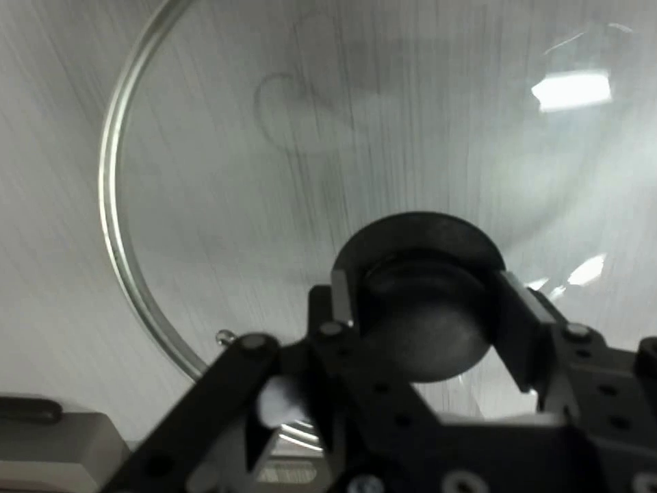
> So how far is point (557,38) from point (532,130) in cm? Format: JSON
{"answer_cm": 4.2}
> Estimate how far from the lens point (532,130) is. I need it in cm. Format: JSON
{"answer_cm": 23.9}
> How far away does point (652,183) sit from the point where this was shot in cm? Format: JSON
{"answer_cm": 24.9}
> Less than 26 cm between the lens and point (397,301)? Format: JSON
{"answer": true}
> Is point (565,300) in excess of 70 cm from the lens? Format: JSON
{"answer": false}
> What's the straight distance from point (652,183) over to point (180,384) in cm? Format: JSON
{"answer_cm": 34.4}
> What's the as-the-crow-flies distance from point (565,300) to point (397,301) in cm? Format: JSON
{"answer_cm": 19.4}
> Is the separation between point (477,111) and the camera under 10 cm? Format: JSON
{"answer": false}
